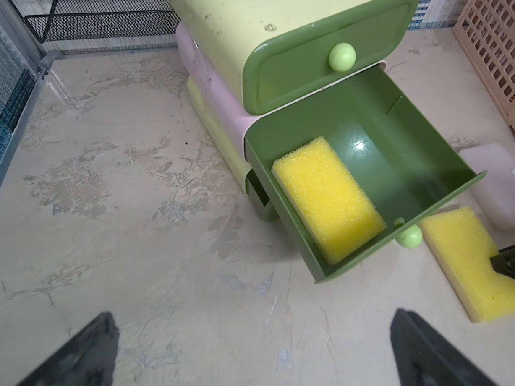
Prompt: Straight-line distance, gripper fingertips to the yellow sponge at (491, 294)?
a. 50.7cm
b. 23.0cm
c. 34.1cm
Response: c

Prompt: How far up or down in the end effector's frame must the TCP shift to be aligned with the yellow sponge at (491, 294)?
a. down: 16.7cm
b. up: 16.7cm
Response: a

